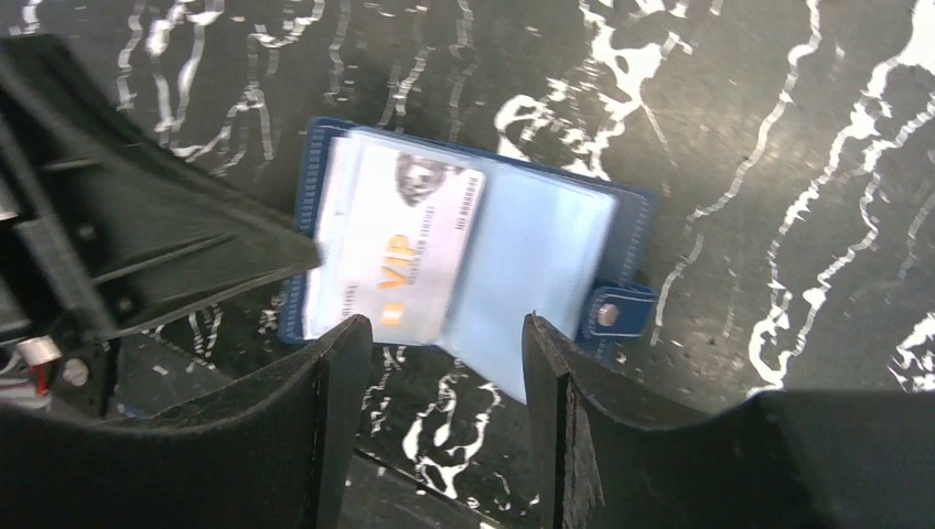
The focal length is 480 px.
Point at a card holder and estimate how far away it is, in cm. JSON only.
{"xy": [586, 291], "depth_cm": 19.4}
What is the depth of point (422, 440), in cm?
26.8
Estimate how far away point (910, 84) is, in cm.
17.6
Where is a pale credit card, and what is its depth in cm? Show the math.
Pixel: (417, 193)
Edges: (381, 341), (424, 157)
Apparent span = sqrt((424 - 381)^2 + (341 - 157)^2) = 189 px
Physical span ≈ 8.9 cm
Depth = focal length * physical span / apparent span = 480 * 8.9 / 189 = 22.6 cm
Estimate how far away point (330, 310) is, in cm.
21.4
